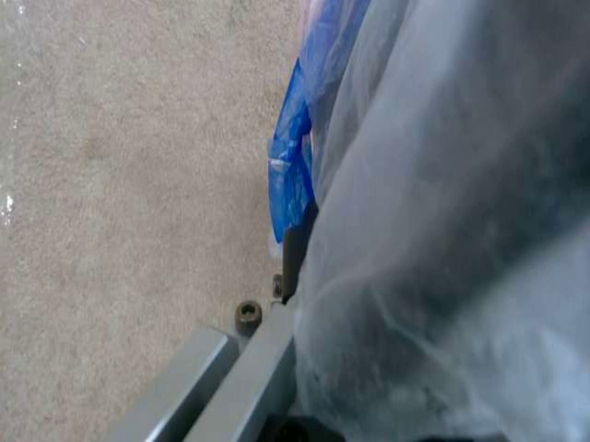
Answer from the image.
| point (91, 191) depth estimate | 344 mm |
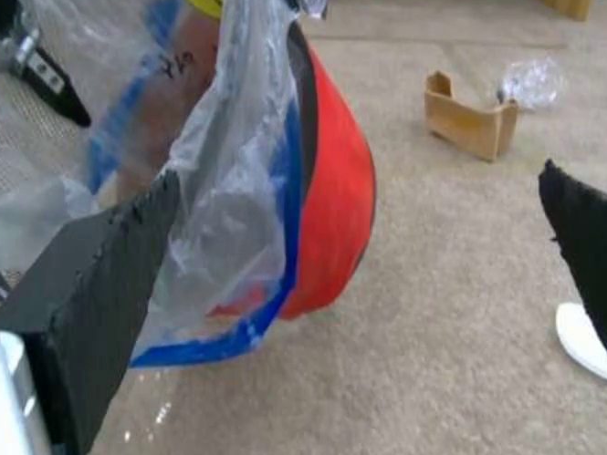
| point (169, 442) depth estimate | 408 mm |
